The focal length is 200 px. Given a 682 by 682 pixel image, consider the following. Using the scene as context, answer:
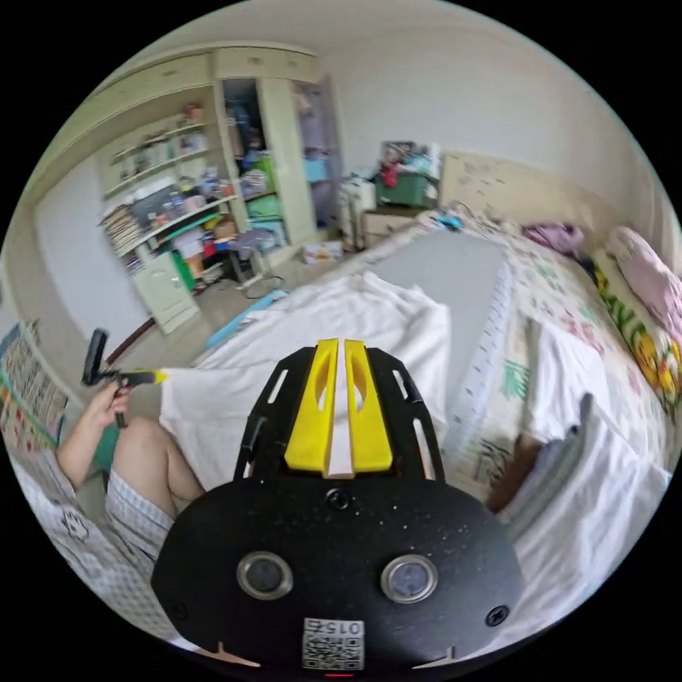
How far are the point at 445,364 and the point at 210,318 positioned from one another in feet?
6.607

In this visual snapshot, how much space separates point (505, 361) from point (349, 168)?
260.6 cm

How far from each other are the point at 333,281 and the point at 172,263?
5.994ft

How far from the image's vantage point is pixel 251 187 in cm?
163.0

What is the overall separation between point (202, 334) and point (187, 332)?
0.252 m

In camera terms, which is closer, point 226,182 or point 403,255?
point 403,255

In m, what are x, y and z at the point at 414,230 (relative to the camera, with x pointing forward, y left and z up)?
(1.149, -0.493, 0.753)

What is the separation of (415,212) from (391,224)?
0.264m

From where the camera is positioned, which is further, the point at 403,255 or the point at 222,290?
the point at 222,290

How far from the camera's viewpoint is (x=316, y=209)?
2419mm

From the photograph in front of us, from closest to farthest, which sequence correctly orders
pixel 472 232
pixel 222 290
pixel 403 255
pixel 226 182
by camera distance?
1. pixel 403 255
2. pixel 472 232
3. pixel 226 182
4. pixel 222 290

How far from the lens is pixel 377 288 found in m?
0.589

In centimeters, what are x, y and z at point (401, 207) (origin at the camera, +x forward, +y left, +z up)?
(164.5, -60.5, 133.8)

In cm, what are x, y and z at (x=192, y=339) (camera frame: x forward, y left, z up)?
(153.0, 132.6, 4.5)

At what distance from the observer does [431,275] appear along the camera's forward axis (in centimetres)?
66.7

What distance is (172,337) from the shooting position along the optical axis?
161.0 cm

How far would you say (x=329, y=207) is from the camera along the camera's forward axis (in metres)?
2.497

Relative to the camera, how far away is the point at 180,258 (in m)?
1.604

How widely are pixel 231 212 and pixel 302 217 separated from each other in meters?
0.877

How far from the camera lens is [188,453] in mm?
315

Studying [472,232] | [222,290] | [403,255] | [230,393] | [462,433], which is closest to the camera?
[462,433]

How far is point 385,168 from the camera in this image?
1.460m

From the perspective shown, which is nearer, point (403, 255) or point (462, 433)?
point (462, 433)
